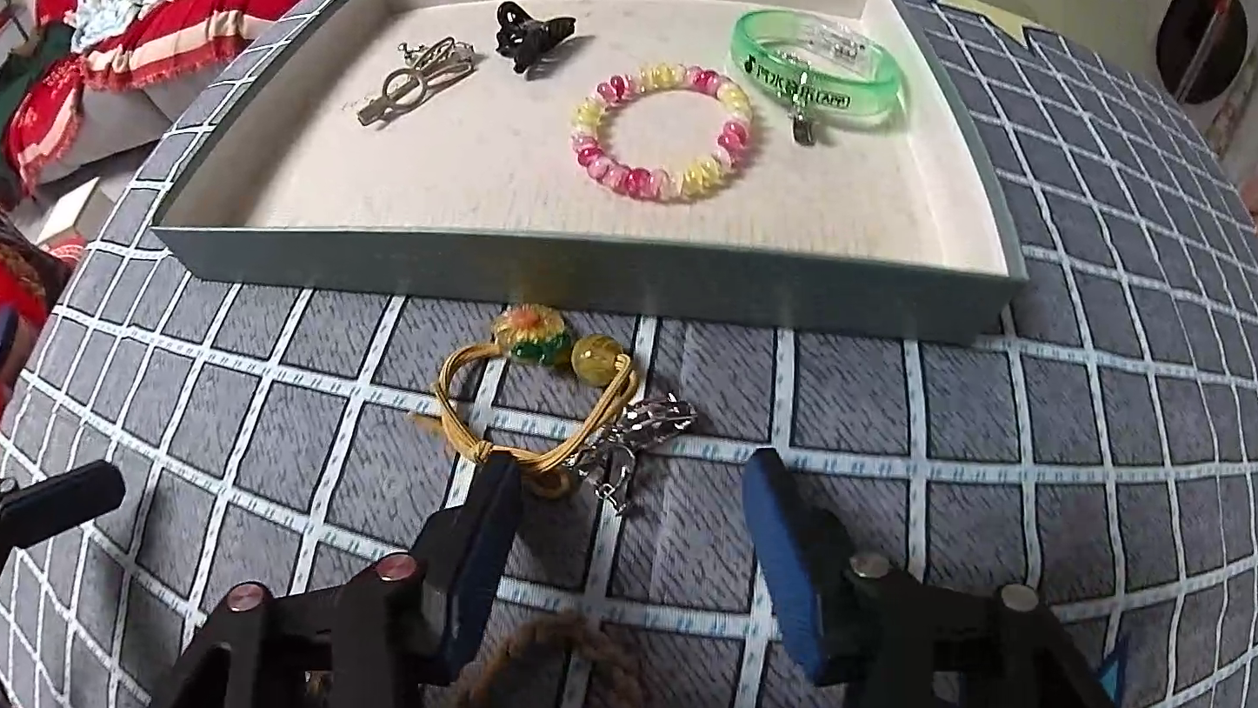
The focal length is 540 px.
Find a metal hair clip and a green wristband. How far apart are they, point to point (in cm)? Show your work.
Metal hair clip: at (602, 464), depth ~ 12.8 cm
Green wristband: at (863, 98), depth ~ 17.4 cm
Offset across the image ~ 15.2 cm
Depth offset = 17.4 - 12.8 = 4.6 cm
Distance = sqrt(offset across the image**2 + depth offset**2) = sqrt(15.2**2 + 4.6**2) = 15.9 cm
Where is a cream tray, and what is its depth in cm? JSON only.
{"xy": [888, 232], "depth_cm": 16.2}
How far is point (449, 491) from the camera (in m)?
0.127
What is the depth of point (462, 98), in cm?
20.4
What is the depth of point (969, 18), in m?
0.262
